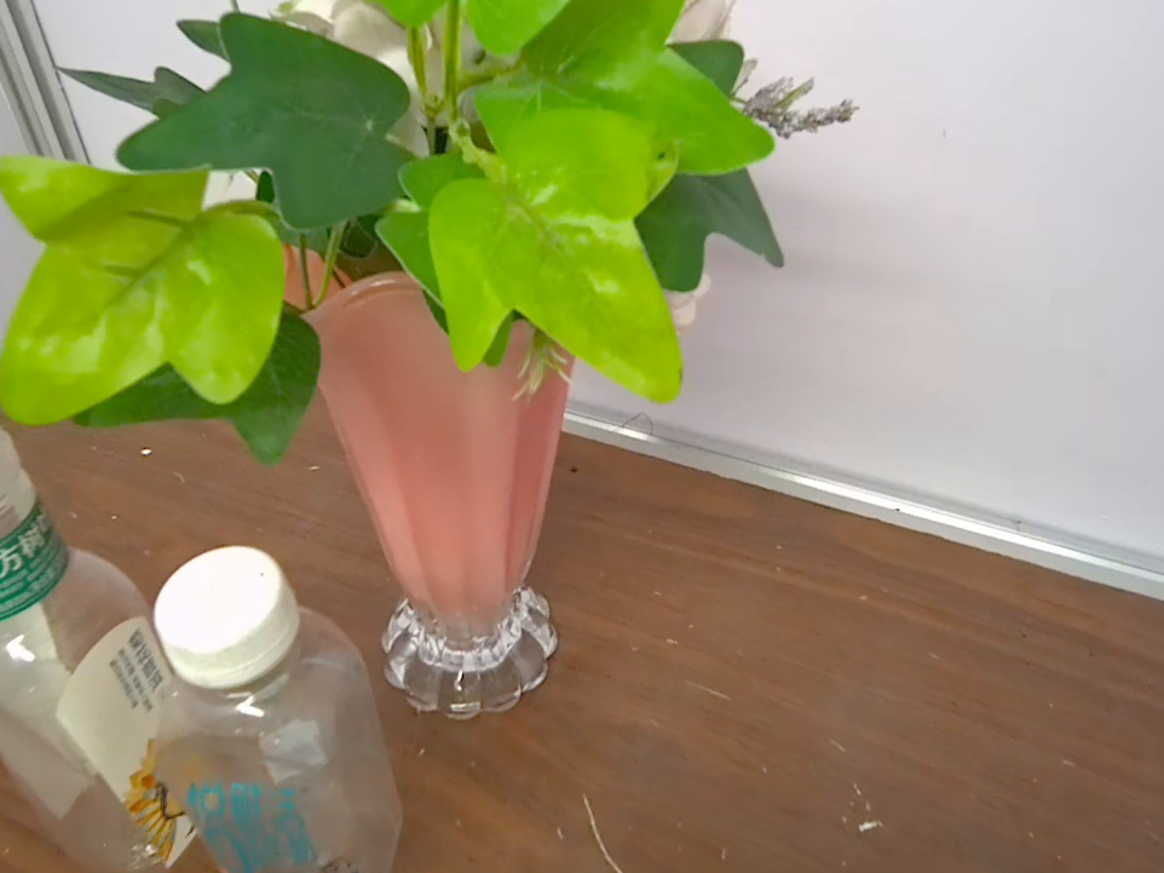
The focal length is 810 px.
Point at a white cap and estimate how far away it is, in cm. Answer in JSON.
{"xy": [222, 610], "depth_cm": 25.5}
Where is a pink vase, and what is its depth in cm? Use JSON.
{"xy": [448, 435], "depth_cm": 29.2}
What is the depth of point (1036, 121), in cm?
37.6
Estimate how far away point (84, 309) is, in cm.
15.1
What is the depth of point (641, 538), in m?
0.52
